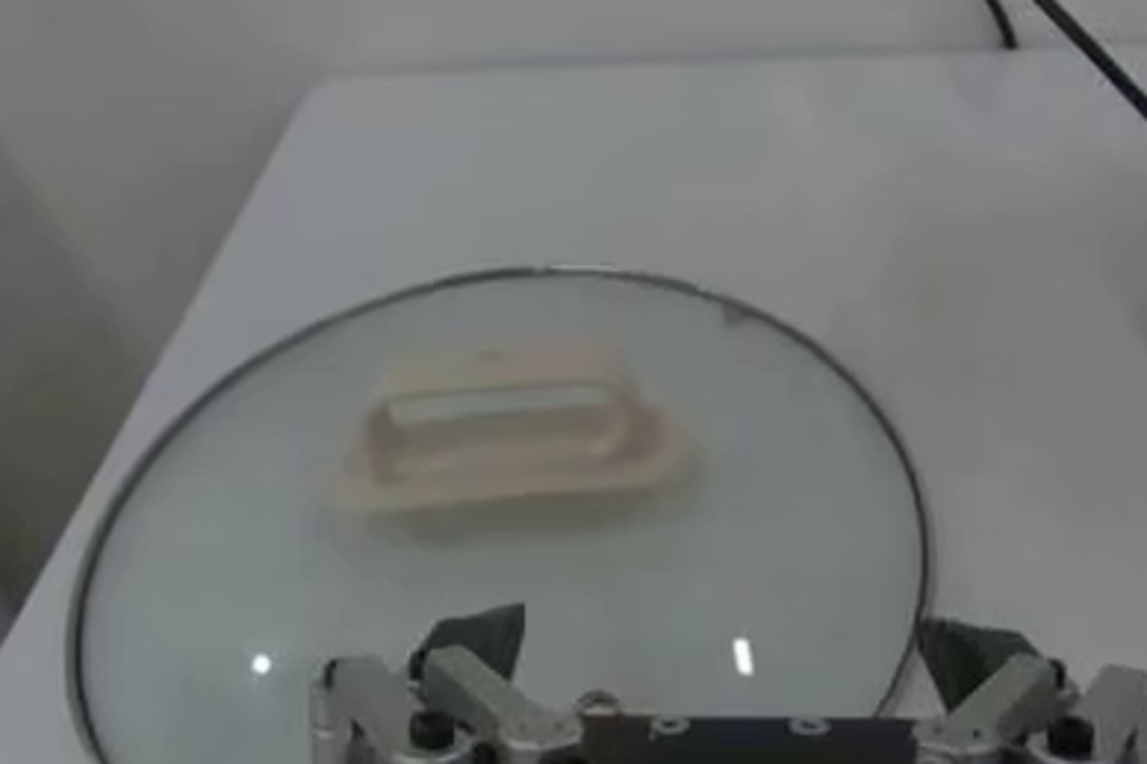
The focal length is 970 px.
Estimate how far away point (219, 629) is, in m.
0.30
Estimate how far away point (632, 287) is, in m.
0.42
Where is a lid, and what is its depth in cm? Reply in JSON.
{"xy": [697, 517], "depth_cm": 32.9}
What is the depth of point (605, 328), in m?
0.40
